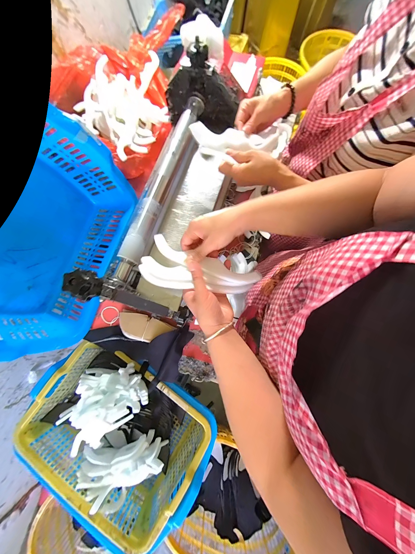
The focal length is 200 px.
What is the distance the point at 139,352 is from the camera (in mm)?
572

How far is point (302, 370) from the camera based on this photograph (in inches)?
7.50

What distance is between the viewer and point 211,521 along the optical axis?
94.5cm

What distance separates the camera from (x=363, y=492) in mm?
132

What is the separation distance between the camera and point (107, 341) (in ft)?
1.874

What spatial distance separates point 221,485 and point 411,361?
1.185 metres

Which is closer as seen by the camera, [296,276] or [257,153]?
[296,276]

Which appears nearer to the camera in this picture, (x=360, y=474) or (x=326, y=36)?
(x=360, y=474)

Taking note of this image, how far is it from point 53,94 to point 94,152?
0.287m

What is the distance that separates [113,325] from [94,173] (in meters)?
0.450

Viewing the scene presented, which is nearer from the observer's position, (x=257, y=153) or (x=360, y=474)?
(x=360, y=474)

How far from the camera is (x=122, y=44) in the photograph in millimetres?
787

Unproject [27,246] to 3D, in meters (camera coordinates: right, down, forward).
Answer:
(-0.499, -0.084, 0.555)

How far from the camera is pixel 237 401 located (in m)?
0.287

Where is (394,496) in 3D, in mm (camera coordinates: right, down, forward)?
(112, 132, 120)

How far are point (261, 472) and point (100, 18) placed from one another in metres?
1.253

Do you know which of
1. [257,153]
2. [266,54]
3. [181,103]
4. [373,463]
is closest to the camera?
[373,463]

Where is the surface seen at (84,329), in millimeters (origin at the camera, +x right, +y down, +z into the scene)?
(-350, 150, 570)

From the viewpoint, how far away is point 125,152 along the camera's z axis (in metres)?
0.609

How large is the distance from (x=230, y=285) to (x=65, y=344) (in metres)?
0.478

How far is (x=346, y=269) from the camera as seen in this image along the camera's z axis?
183mm

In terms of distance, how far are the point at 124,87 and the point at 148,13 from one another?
1.735ft

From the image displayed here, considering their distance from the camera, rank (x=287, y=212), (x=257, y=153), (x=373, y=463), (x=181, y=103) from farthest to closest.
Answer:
(x=181, y=103), (x=257, y=153), (x=287, y=212), (x=373, y=463)
